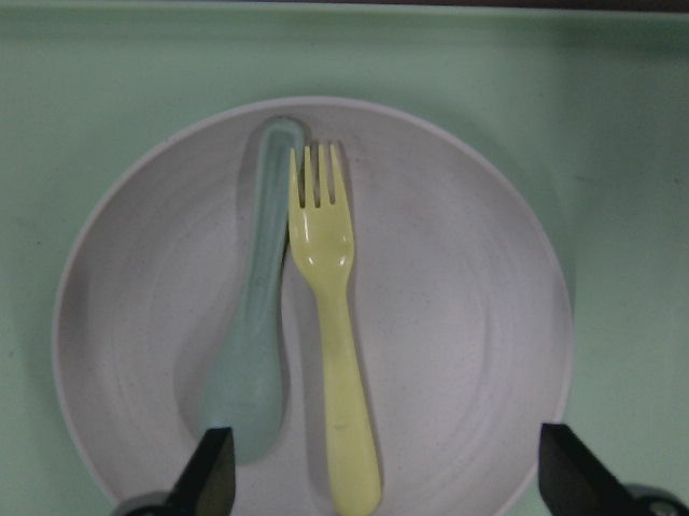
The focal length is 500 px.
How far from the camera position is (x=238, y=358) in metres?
0.210

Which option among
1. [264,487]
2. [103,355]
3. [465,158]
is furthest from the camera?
[264,487]

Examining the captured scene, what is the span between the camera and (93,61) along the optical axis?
196mm

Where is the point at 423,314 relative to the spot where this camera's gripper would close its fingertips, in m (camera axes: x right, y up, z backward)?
(0.021, 0.034, -0.053)

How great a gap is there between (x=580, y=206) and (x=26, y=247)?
0.231 meters

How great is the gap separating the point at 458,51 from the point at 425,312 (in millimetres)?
107

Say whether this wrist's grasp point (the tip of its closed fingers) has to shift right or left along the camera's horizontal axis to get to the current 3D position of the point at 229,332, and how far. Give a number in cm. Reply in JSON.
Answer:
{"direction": "left", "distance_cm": 6.0}

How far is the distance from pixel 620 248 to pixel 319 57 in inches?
5.88

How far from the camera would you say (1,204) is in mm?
203

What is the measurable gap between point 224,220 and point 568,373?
149 millimetres

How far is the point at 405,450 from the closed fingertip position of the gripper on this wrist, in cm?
7.1

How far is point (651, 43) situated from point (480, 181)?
0.308 ft

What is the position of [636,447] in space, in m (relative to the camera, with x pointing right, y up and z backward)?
(0.133, -0.087, -0.228)

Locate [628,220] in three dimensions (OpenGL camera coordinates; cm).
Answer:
(11.9, 1.6, -21.2)

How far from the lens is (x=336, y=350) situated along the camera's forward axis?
0.207 meters

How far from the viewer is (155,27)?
194 millimetres

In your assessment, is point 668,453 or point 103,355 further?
point 668,453

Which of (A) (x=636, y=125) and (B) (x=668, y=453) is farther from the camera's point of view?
(B) (x=668, y=453)

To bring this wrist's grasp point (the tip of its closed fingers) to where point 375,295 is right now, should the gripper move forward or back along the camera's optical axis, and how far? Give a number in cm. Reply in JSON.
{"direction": "forward", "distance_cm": 5.0}

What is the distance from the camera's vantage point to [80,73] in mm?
196

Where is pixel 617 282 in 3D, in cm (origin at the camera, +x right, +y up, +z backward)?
(11.7, -1.0, -21.6)

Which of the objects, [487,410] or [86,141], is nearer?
[86,141]

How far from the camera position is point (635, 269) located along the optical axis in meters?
0.215

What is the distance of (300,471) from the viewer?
223 mm

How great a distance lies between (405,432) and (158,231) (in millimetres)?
135

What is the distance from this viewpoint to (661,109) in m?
0.205

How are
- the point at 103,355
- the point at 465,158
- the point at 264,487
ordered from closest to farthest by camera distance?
the point at 465,158 < the point at 103,355 < the point at 264,487
